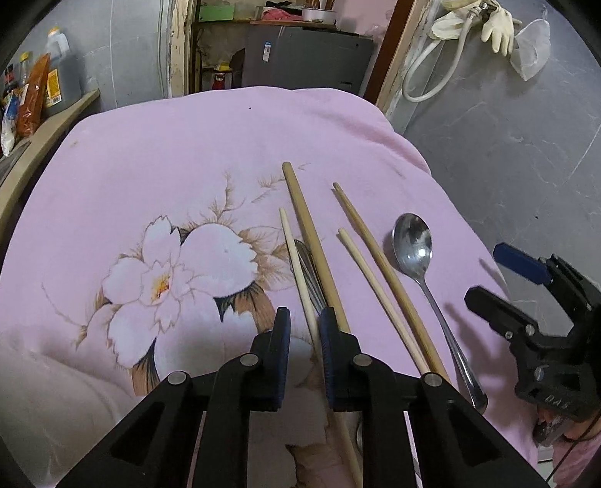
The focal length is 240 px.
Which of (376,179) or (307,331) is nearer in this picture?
(307,331)

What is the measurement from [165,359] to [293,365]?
0.216ft

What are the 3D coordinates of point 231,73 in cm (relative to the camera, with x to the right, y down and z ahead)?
(-46.9, -116.2, 124.6)

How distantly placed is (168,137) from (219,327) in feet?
0.65

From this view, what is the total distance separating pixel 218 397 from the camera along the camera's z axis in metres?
0.05

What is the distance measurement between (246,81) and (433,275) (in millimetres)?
1416

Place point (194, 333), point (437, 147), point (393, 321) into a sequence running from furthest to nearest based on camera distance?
point (437, 147)
point (393, 321)
point (194, 333)

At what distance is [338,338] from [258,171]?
0.484ft

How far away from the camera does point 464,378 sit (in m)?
0.11

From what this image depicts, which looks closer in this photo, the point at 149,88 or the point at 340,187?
the point at 340,187

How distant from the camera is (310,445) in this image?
0.08 m

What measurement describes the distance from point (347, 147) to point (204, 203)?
0.526 feet

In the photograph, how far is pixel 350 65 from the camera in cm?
88.3

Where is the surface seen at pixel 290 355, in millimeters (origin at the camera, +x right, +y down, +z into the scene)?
(-5, 57, 112)

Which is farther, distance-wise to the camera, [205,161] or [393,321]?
[205,161]

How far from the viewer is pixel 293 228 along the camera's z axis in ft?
0.53

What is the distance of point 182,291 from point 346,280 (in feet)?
0.32

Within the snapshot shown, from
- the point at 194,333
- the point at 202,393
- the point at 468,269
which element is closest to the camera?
the point at 202,393

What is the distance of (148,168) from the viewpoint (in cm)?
16.7

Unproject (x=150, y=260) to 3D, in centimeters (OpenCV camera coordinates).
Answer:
(-9.1, 0.9, 12.2)

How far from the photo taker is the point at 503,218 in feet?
1.68

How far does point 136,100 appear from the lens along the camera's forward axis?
1.417 feet

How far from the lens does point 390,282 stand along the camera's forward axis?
14.7cm
